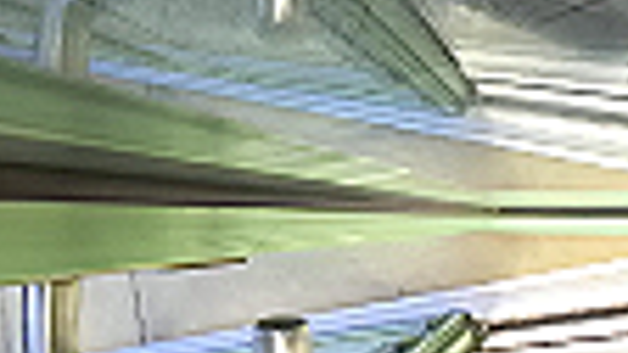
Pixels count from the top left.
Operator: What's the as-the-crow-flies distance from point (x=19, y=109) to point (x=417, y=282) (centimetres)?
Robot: 106.9 centimetres
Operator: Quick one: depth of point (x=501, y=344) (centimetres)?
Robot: 101.7 centimetres
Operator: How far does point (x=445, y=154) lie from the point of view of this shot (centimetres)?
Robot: 112.4 centimetres
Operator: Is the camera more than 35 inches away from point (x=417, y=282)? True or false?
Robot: true
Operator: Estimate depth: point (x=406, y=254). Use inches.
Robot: 45.3 inches
